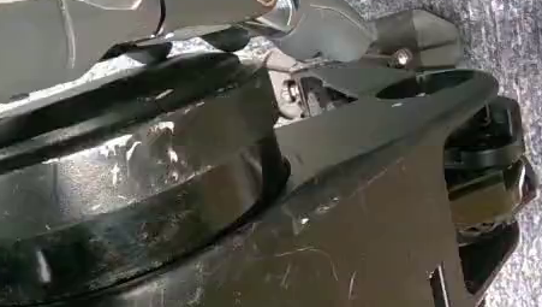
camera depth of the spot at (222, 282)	0.095m
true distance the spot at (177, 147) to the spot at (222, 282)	0.027m
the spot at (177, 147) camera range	0.091m
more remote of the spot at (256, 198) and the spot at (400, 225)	the spot at (400, 225)
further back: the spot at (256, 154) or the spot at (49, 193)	the spot at (256, 154)
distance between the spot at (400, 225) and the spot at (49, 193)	0.083m
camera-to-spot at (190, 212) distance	0.096m
